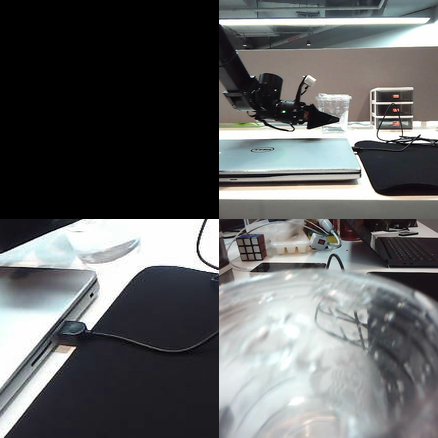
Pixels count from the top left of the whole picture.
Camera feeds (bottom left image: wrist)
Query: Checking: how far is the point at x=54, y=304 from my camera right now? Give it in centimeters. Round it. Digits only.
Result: 37
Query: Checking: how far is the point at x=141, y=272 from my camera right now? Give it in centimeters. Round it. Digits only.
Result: 40
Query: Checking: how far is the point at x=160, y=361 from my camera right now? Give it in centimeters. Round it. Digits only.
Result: 31
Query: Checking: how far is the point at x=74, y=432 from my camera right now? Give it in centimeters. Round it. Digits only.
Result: 28
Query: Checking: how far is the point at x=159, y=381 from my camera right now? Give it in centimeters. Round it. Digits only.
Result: 29
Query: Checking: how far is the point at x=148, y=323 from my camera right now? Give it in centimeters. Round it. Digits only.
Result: 34
